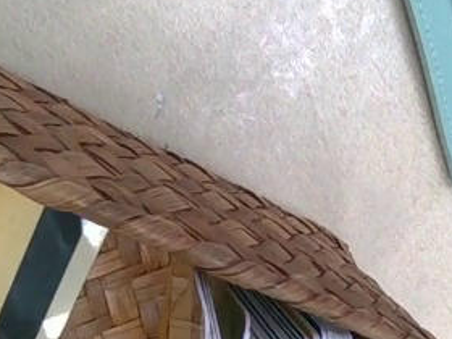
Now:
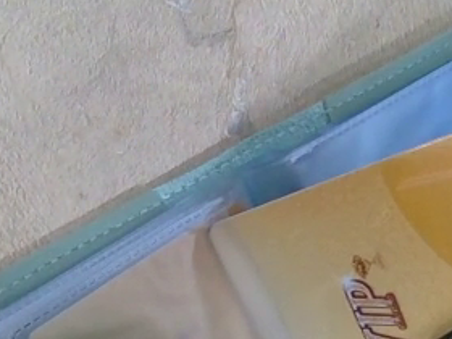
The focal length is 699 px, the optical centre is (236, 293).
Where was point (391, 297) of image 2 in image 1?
out of view
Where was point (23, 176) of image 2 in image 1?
out of view
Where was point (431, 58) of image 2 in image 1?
out of view
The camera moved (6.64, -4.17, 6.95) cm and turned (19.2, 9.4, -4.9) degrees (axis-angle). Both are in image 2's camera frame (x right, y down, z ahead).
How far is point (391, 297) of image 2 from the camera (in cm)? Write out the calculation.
Same point in image 1: out of view, so can't triangulate
Depth ≈ 15.5 cm
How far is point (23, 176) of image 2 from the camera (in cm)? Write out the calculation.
Same point in image 1: out of view, so can't triangulate
Depth ≈ 13.8 cm
